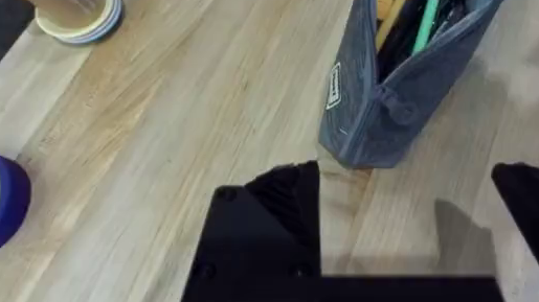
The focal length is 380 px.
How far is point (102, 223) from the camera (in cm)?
33.9
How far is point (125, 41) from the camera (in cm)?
40.4
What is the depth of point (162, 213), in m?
0.339
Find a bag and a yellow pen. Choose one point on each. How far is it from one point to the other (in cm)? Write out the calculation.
Bag: pixel (407, 88), depth: about 28.6 cm
Yellow pen: pixel (397, 3), depth: about 35.1 cm
Offset in the image plane: about 8.8 cm
Depth offset = 35.1 - 28.6 = 6.5 cm
Straight-line distance = sqrt(offset in the image plane^2 + depth offset^2) = sqrt(8.8^2 + 6.5^2) = 10.9 cm
